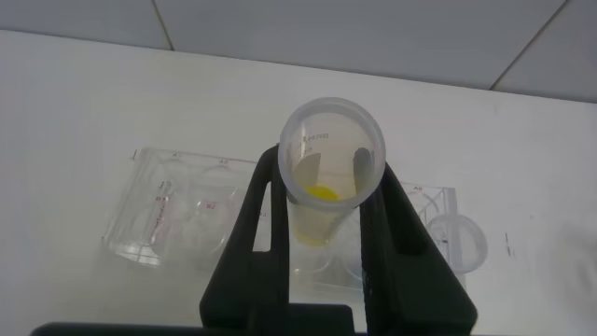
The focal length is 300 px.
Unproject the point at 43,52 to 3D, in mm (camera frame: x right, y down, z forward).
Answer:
(-308, -144, 365)

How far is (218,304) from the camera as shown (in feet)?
0.226

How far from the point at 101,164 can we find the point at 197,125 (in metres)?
0.102

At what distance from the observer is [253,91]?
0.353 meters

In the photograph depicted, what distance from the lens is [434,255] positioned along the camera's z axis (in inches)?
3.12

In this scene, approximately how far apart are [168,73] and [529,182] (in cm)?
41.7

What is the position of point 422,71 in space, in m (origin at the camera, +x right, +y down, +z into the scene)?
(0.150, -0.119, 0.359)

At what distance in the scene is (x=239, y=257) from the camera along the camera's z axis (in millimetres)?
81

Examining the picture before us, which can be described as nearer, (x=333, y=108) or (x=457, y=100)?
(x=333, y=108)

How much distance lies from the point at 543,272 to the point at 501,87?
0.702 feet

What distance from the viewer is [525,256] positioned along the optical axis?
276 mm

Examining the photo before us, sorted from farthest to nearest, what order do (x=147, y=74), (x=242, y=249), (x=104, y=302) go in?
(x=147, y=74) → (x=104, y=302) → (x=242, y=249)

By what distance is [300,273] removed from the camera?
0.260 metres

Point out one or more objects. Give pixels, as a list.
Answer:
- clear tube rack (177, 219)

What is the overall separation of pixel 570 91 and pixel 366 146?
397 mm

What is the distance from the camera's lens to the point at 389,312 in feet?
0.232

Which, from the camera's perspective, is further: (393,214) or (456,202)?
(456,202)

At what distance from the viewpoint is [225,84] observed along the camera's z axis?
35.5cm
